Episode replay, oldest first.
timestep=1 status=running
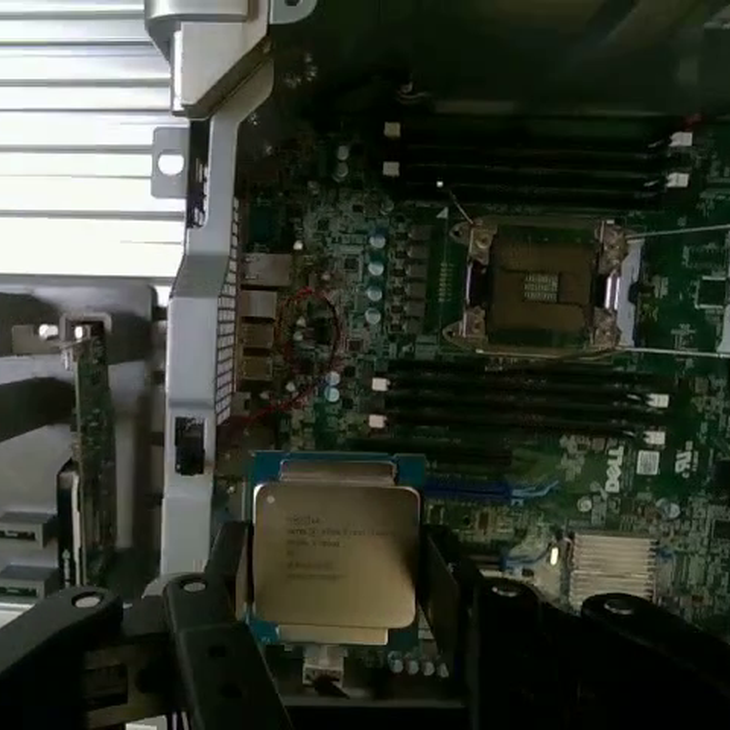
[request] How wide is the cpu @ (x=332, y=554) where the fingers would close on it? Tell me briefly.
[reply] Measured across, the cpu @ (x=332, y=554) comes to 1.5 in.
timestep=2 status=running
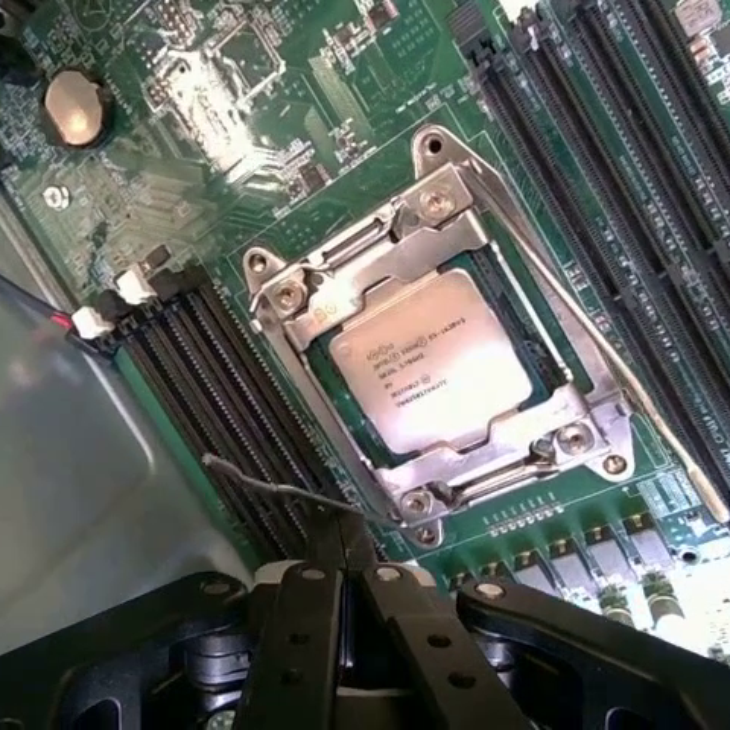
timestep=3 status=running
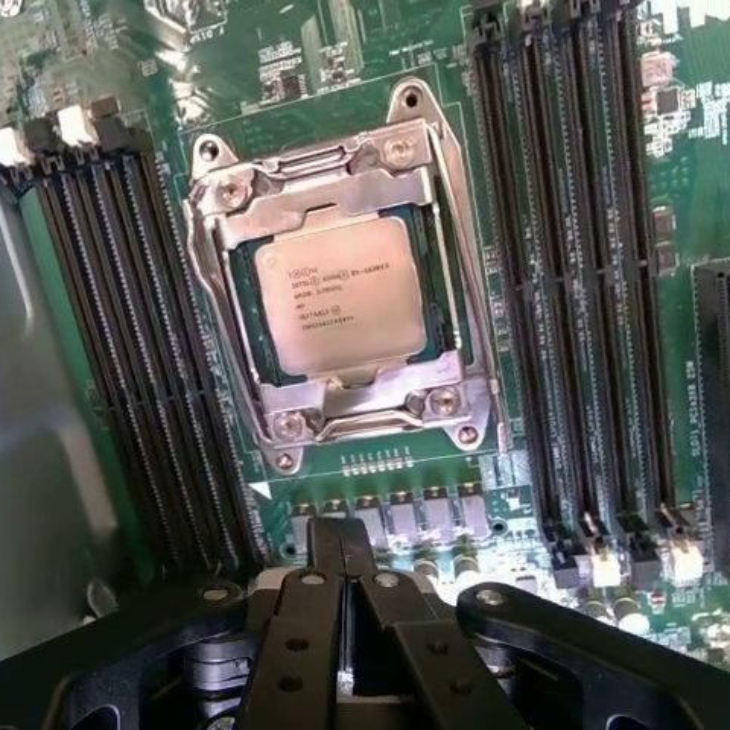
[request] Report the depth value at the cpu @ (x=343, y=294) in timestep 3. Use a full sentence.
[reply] Along the camera's viewing axis, the cpu @ (x=343, y=294) in timestep 3 is 6.5 in out.
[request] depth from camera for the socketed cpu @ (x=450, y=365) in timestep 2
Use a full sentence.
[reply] Looking through the camera, the socketed cpu @ (x=450, y=365) in timestep 2 is about 6.1 in away.
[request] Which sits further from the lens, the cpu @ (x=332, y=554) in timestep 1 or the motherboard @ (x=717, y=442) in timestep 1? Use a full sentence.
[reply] Of the pair the motherboard @ (x=717, y=442) in timestep 1 and the cpu @ (x=332, y=554) in timestep 1, the one farther out is the motherboard.
